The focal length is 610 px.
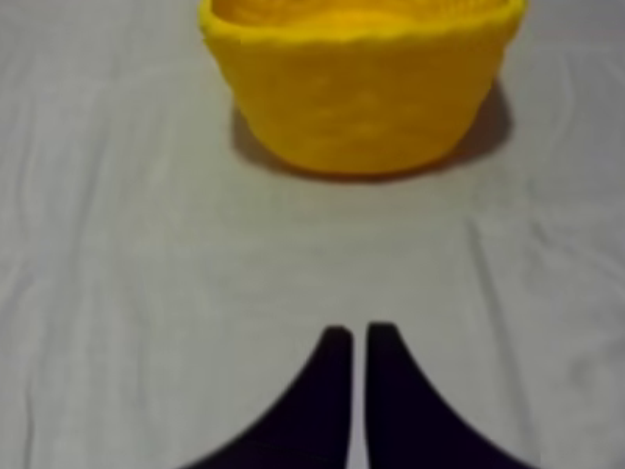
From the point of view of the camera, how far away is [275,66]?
0.960ft

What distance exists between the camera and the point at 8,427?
10.51 inches

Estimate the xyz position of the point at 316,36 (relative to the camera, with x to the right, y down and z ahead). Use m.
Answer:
(0.001, -0.094, 0.279)

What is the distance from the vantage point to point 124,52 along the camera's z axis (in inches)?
18.75

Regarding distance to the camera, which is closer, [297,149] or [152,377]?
[152,377]

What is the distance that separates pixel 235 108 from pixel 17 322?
202mm

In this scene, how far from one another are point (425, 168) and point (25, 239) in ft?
0.82

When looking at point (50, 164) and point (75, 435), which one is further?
point (50, 164)

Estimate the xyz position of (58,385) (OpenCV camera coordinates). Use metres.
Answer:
(-0.130, 0.075, 0.282)

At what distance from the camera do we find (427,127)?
330 millimetres

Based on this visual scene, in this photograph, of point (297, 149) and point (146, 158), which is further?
point (146, 158)

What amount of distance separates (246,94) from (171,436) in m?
0.18

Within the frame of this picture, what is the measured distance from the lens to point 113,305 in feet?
1.02

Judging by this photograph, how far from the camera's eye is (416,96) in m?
0.31

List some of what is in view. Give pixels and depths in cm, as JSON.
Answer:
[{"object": "basket", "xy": [364, 88], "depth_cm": 30.0}]

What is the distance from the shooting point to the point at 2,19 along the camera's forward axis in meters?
0.55

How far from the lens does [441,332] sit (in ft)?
0.95
